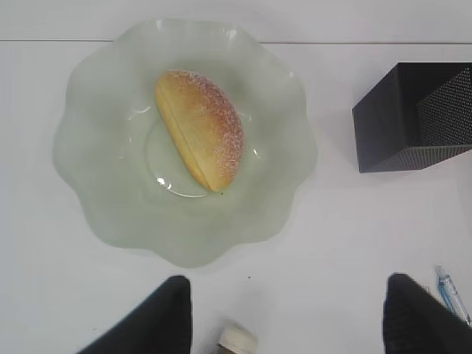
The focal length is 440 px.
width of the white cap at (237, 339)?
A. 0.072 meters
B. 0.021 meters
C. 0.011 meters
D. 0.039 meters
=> B
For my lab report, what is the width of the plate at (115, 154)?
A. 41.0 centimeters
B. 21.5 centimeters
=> B
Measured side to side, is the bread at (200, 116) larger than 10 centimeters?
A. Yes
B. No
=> B
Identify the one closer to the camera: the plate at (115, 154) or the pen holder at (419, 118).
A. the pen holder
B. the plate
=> B
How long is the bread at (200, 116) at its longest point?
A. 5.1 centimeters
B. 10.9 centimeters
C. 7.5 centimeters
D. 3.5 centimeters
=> B
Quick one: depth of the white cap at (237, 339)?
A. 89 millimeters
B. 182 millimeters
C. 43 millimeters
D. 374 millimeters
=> D
